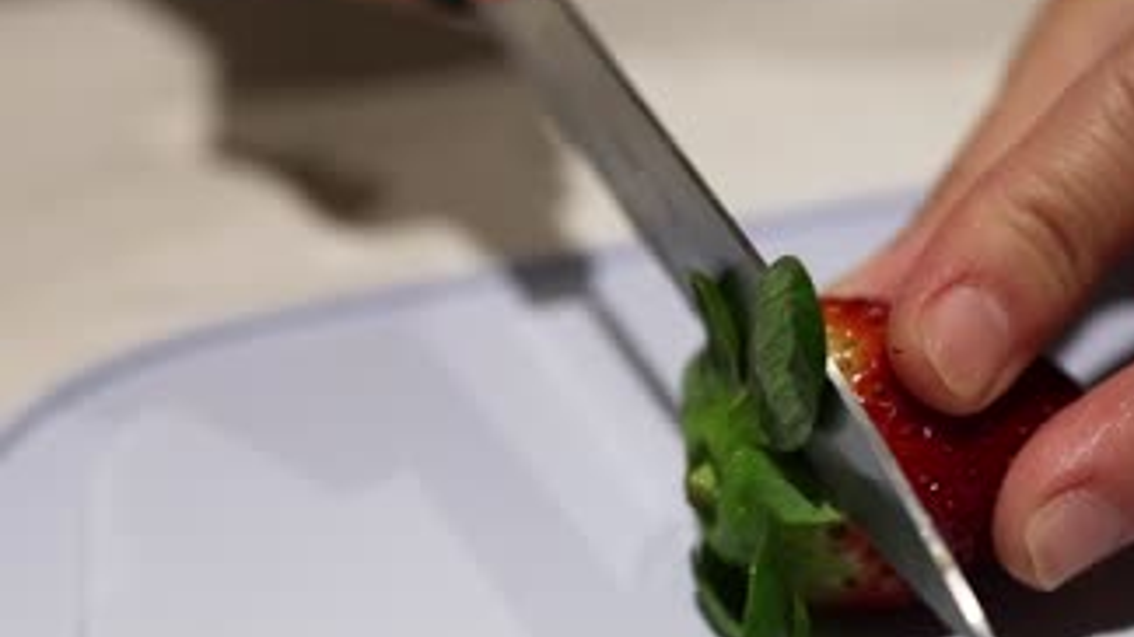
**how long is the green strawberry leaf @ [789, 355]
Answer in millimetres. Roughly is fine. Leave out the unit.**
19

**Would a 20 millimetres slot accommodate the green strawberry leaf @ [789, 355] widthwise?**
yep

**What distance separates the strawberry @ [778, 484] from the green strawberry leaf @ [789, 355], in millimetres? Roughly is fine. Leave out the unit.**
15

**In this picture, how far from the camera is the strawberry @ [778, 484], in millimetres? Roughly is fine. Leave out the unit.**
306

**What's the camera depth reading for the knife, in millimetres? Roughly is fine. Leave out the unit.**
319

